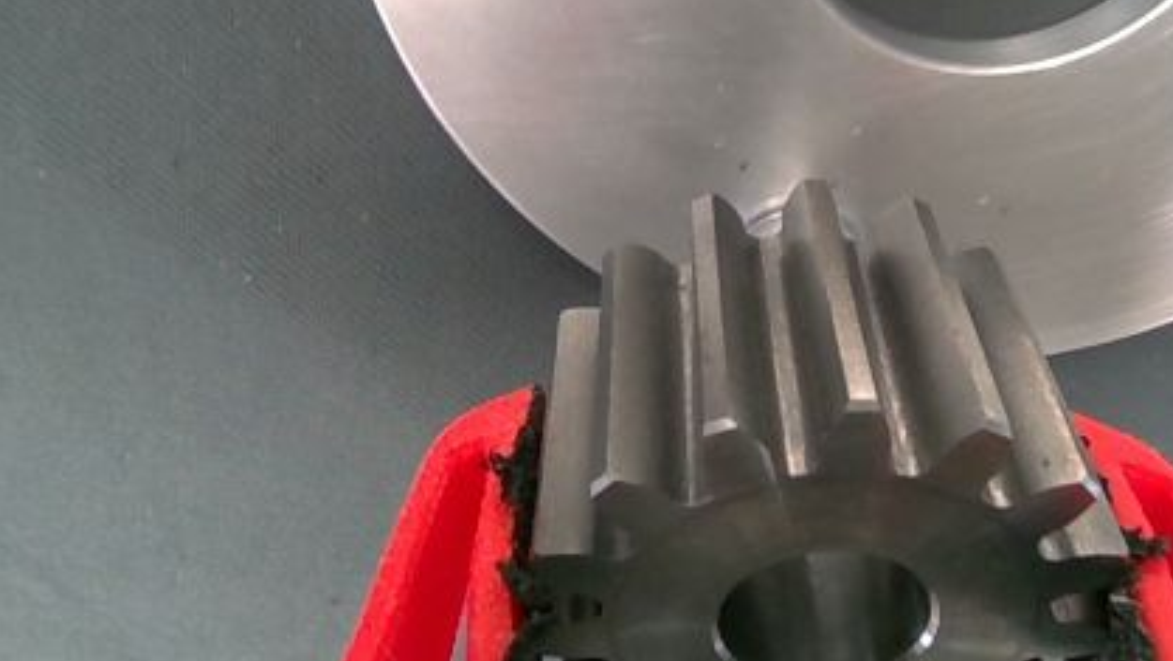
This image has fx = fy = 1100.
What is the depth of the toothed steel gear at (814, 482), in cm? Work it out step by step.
Actual size: about 3.7 cm
Opposite edges: (534, 524), (1077, 444)
Size in pixels = sqrt((1077 - 534)^2 + (524 - 444)^2) = 549 px
Depth = focal length * actual size / size in pixels = 1100 * 3.7 / 549 = 7.4 cm
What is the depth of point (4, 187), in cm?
13.4
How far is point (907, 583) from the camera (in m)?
0.08
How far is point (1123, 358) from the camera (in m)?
0.15
